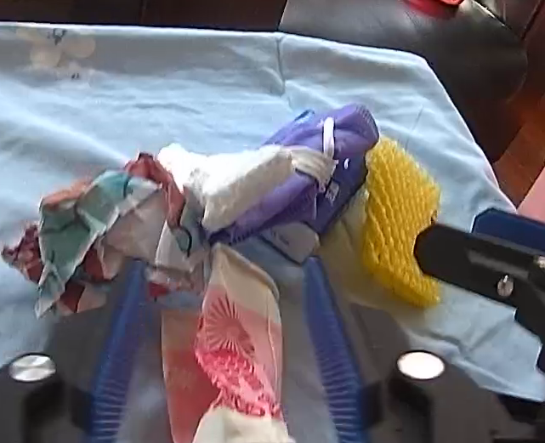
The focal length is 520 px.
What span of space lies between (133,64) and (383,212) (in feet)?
0.57

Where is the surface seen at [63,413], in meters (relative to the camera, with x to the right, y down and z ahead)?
(-0.034, 0.033, 0.079)

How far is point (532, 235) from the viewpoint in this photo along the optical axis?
0.19m

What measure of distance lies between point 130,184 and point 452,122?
26.1cm

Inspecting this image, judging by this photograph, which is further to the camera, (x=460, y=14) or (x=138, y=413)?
(x=460, y=14)

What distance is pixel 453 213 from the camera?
308mm

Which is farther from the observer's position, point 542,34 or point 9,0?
point 9,0

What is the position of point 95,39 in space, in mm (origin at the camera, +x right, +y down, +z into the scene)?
(-108, -109, 293)

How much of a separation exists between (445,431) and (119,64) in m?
0.28

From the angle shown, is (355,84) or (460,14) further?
(460,14)

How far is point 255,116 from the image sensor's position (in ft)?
1.02

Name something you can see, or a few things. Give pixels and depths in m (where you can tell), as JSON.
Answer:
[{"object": "yellow foam net", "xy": [396, 225]}, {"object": "purple mask", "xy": [350, 131], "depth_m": 0.242}, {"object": "pink patterned wrapper", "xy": [235, 370], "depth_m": 0.178}]

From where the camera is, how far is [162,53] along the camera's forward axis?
0.31 metres

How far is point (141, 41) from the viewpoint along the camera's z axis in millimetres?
305

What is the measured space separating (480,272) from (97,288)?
12.8 centimetres

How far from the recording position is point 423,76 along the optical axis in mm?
378

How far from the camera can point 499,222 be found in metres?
0.20

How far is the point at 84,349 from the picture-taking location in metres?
0.09
